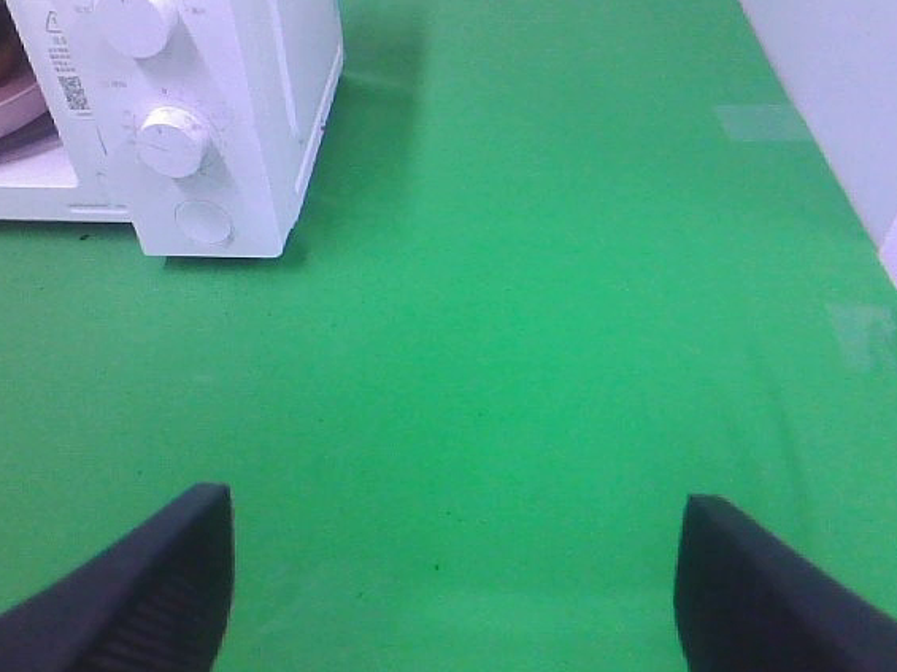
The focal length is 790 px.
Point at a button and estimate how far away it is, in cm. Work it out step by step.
Location: (204, 223)
Edges: (177, 223), (230, 223)
Size in pixels = 230 − 177 = 53 px
Real size ≈ 3.4 cm
Depth = focal length × real size / size in pixels = 790 × 3.4 / 53 = 50.7 cm
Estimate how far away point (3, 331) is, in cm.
50.0
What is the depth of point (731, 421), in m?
0.447
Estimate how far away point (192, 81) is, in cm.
43.5
